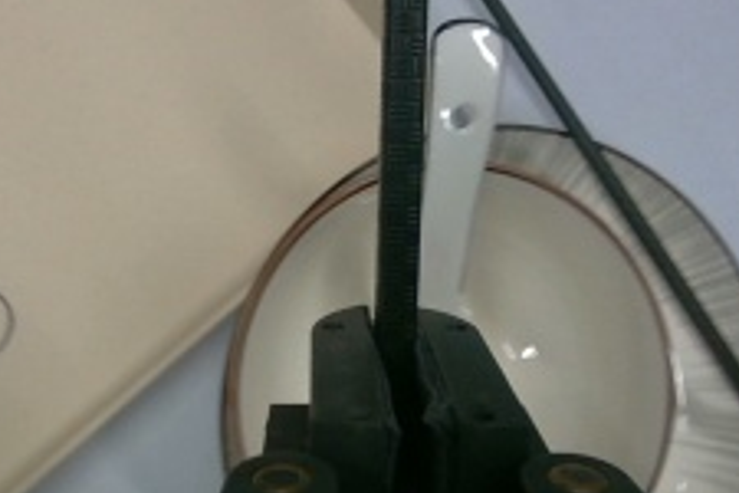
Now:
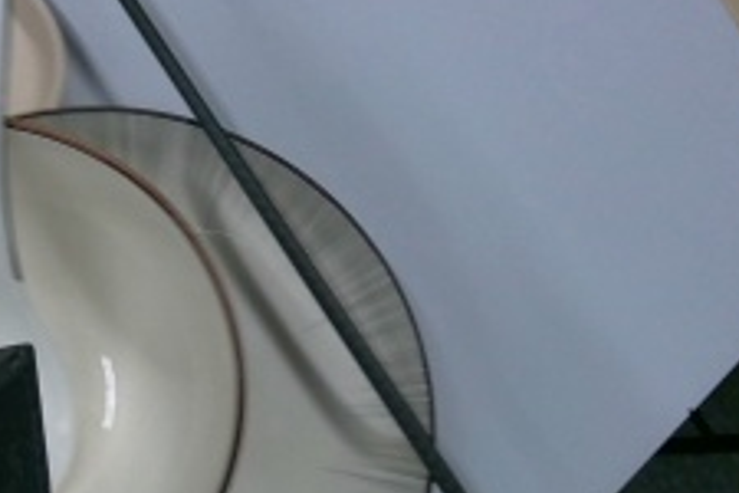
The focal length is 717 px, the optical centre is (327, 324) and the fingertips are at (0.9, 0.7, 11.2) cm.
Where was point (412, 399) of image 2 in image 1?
out of view
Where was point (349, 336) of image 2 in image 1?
[688, 317]
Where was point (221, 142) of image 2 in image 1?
[593, 148]
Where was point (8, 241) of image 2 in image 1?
[463, 262]
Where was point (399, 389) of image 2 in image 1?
out of view
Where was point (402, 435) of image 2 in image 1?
out of view
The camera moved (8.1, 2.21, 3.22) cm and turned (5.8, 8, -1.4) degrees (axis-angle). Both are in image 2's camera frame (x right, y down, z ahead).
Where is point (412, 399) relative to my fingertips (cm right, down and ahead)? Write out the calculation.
Same point in image 1: out of view, so can't triangulate
Estimated depth ≈ 22.1 cm
Right of the camera = (x - centre x) · depth / focal length = (412 - 327) · 22.1 / 717 = 2.6 cm
Down from the camera = (y - centre y) · depth / focal length = (399 - 324) · 22.1 / 717 = 2.3 cm
From the fingertips = (right, down, depth) - fingertips = (2.6, 2.3, 22.1) - (0.9, 0.7, 11.2) = (1.7, 1.6, 10.9) cm
Between the fingers? no
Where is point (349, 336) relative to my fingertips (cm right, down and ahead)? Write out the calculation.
Same point in image 1: (688, 317)
Lens distortion: small
With the camera's turn undone = (688, 317) rotated by (-5.8, -8, 1.4) degrees = (571, 395)
Parallax in x = 571 - 349 = 222 px
Pixels from centre = 571 - 327 = 244 px
Depth = (focal length · move right - pixels from centre · move ahead) / parallax = (717 · 8.1 - 244 · 3.22) / 222 = (5807.7 - 785.68) / 222 = 5022.02 / 222 = 22.6 cm
Right of the camera = (x - centre x) · depth / focal length = (349 - 327) · 22.6 / 717 = 0.7 cm
Down from the camera = (y - centre y) · depth / focal length = (336 - 324) · 22.6 / 717 = 0.4 cm
From the fingertips = (right, down, depth) - fingertips = (0.7, 0.4, 22.6) - (0.9, 0.7, 11.2) = (-0.2, -0.3, 11.4) cm
Between the fingers? no
